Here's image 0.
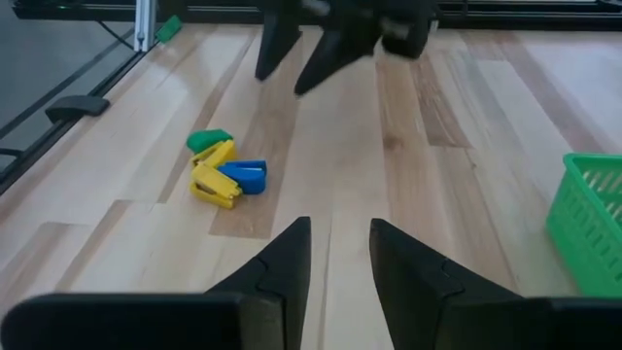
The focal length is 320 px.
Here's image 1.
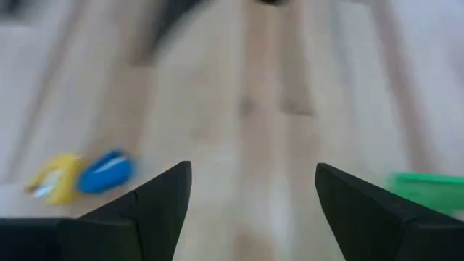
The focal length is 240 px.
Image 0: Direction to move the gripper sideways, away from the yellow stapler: right.
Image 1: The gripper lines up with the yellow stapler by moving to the left.
